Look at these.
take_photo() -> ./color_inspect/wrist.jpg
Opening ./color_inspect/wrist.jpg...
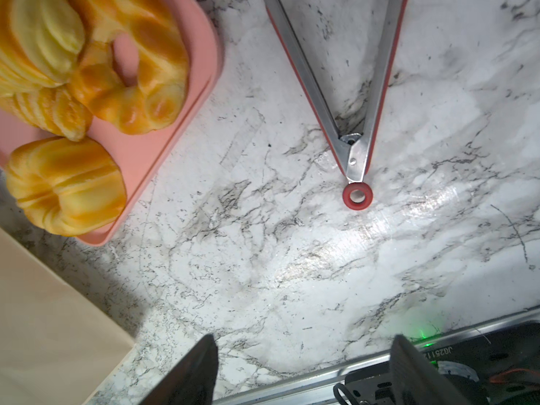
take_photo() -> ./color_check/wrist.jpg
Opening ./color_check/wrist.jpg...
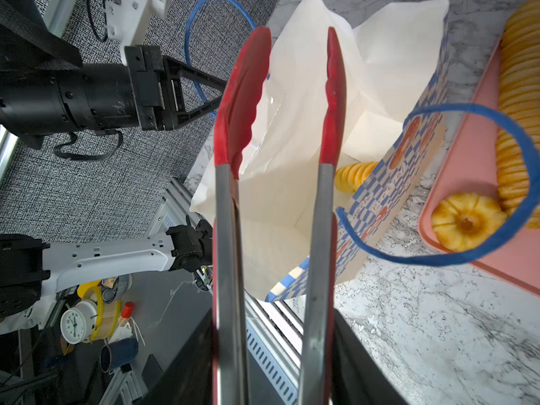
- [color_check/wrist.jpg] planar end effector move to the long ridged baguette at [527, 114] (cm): right by 36, up by 3
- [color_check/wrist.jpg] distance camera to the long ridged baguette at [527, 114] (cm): 32
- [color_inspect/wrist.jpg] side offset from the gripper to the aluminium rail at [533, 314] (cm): right by 20
